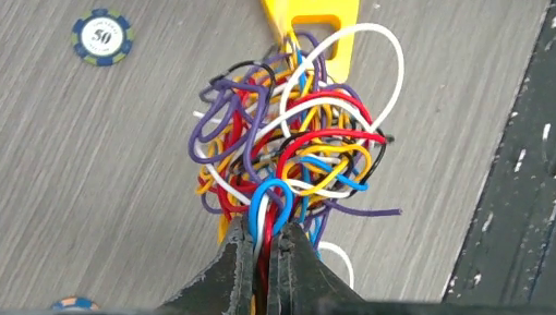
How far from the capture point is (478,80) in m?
0.363

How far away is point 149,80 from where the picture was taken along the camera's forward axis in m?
0.325

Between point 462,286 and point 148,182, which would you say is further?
point 462,286

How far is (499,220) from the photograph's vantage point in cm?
34.8

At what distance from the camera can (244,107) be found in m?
0.163

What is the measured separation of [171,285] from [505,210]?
0.248 metres

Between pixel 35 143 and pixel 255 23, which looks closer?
pixel 35 143

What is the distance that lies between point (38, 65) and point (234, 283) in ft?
0.930

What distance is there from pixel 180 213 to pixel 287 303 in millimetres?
243

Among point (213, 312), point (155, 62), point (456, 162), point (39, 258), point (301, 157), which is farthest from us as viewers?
point (456, 162)

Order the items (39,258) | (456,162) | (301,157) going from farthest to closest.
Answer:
1. (456,162)
2. (39,258)
3. (301,157)

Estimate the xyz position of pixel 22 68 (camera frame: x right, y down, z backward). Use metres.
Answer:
(-0.170, -0.059, -0.314)

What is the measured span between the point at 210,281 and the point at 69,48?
27.8 centimetres

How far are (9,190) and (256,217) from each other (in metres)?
0.237

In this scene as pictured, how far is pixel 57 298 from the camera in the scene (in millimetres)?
296

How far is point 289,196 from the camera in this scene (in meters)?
0.138

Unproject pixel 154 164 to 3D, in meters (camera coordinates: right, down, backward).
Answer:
(-0.083, 0.005, -0.317)

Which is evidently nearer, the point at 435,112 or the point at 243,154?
the point at 243,154

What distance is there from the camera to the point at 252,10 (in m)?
0.344

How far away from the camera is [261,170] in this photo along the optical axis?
156 mm

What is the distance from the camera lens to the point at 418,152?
1.139 ft

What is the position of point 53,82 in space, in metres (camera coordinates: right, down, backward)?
(-0.150, -0.050, -0.315)

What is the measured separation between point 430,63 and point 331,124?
0.753 feet
